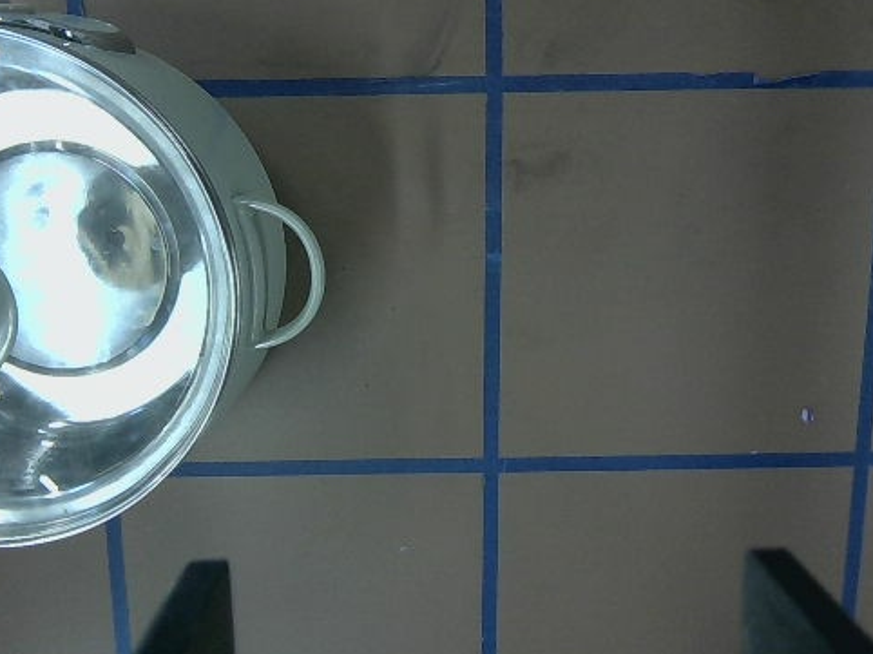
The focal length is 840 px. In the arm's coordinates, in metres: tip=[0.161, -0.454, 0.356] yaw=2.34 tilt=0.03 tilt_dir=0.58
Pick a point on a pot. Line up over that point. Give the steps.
Pot: at (62, 238)
Going straight down, the gripper lands at: (443, 285)
Gap right in the image ~ -0.196 m
Gap up in the image ~ 0.041 m
Image right, in the arm's axes = (cos(yaw), sin(yaw)) = (cos(2.34), sin(2.34)) = (-0.696, 0.718)
Image up, in the arm's axes = (-sin(yaw), cos(yaw)) = (-0.718, -0.696)
Move = gap right * image right + gap up * image up = -0.196 * (-0.696, 0.718) + 0.041 * (-0.718, -0.696) = (0.107, -0.169) m
Goal = tip + move = (0.161, -0.454) + (0.107, -0.169) = (0.268, -0.623) m
Length of the move = sqrt(0.107**2 + (-0.169)**2) = 0.200 m
Lined up before moving (within 0.02 m)? 0.200 >= 0.02, so no
